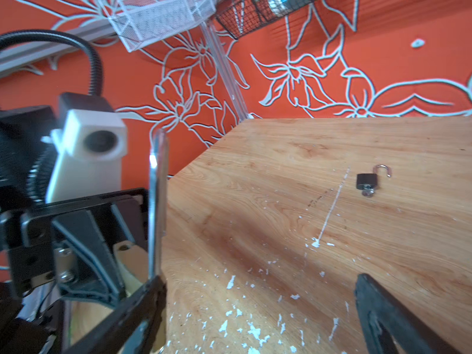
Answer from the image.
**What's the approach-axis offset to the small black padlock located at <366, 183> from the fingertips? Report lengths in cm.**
22.6 cm

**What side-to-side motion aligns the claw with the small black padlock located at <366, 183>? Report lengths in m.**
right 0.182 m

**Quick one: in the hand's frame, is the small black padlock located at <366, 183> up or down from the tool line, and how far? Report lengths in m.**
down 0.081 m

